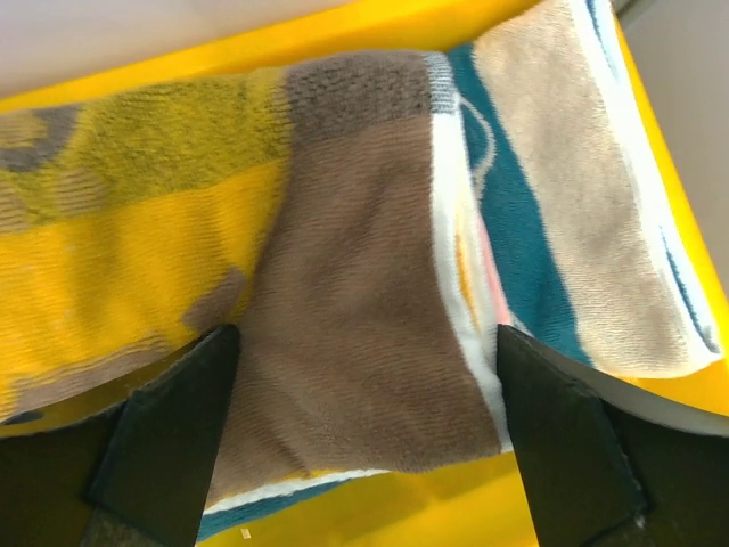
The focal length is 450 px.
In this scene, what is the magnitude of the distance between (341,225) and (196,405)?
62 millimetres

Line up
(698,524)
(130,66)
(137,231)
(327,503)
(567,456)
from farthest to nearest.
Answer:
(327,503), (130,66), (137,231), (567,456), (698,524)

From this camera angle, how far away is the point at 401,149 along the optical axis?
12.4 cm

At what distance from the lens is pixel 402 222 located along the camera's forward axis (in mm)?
125

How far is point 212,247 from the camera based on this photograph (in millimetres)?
126

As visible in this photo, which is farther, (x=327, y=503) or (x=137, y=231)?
(x=327, y=503)

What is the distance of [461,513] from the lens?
0.204 m

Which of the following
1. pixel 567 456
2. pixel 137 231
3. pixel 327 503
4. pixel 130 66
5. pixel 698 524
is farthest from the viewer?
pixel 327 503

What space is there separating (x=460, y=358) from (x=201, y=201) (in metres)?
0.086

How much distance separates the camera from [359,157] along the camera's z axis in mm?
125

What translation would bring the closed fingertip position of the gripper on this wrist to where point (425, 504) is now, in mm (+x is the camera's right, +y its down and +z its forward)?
(28, 86, 57)

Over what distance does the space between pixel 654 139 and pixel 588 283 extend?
67 millimetres

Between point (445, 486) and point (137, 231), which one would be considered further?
point (445, 486)

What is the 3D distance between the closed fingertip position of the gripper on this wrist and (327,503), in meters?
0.102

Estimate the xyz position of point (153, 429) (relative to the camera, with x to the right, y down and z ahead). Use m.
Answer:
(-0.044, 0.031, 0.091)

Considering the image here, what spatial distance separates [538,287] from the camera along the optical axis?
0.675ft

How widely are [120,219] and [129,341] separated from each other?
0.111ft

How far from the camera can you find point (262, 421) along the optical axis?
14.1cm

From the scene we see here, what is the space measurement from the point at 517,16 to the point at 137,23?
159 millimetres

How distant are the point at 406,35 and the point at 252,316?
5.51 inches

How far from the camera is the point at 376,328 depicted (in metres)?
0.132

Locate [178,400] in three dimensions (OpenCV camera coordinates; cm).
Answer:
(-4.4, 2.8, 10.3)

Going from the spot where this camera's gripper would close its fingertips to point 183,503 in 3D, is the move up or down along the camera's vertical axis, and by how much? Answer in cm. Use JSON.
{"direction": "down", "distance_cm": 3.4}

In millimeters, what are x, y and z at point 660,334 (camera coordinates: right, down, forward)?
(125, 24, 189)

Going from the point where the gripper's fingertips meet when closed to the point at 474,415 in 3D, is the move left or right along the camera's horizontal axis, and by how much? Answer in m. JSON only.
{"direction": "right", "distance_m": 0.032}

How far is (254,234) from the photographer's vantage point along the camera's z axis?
130mm

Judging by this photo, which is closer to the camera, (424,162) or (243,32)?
(424,162)
